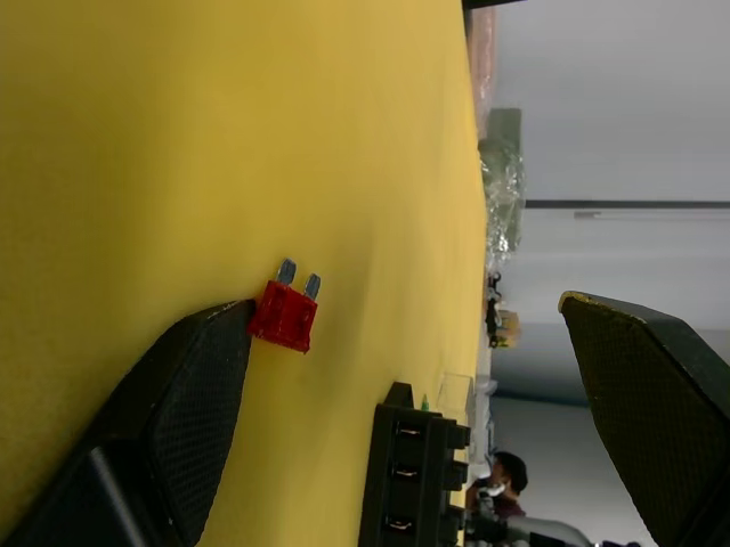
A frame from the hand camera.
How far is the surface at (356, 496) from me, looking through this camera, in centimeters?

17.2cm

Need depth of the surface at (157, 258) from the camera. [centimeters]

7.5cm

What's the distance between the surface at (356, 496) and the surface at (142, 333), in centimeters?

13.1cm

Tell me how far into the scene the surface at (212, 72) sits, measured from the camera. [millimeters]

86mm

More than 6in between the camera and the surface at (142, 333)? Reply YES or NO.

NO

